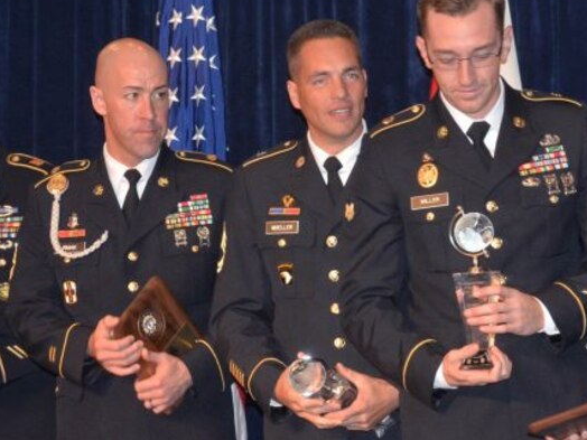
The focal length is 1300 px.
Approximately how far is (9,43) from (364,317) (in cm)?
324

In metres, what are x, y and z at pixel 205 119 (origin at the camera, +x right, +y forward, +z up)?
(-0.39, 5.79, 0.45)

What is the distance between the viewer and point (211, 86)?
579cm

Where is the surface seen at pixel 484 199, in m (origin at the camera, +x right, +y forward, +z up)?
(0.57, 3.88, 0.06)

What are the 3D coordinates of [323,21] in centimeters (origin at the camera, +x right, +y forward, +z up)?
(11, 485, 74)

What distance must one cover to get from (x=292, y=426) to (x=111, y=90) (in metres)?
1.51

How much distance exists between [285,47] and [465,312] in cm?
254

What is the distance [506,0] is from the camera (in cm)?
528

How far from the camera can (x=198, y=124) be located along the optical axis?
580 centimetres

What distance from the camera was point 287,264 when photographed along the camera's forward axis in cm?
445

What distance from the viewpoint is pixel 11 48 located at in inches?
255

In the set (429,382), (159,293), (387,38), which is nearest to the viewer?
(429,382)

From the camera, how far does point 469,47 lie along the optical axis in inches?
152

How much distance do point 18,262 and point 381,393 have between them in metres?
1.67

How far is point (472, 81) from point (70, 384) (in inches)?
74.5

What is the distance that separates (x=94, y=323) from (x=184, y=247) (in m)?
0.42

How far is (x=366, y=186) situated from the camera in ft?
13.3

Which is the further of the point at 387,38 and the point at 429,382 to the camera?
the point at 387,38

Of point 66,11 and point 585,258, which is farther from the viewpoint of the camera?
point 66,11

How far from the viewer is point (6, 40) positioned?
6.49 m

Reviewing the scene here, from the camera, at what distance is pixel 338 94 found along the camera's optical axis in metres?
4.57

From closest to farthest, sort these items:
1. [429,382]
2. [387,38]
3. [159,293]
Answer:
1. [429,382]
2. [159,293]
3. [387,38]

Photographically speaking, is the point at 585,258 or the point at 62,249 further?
the point at 62,249
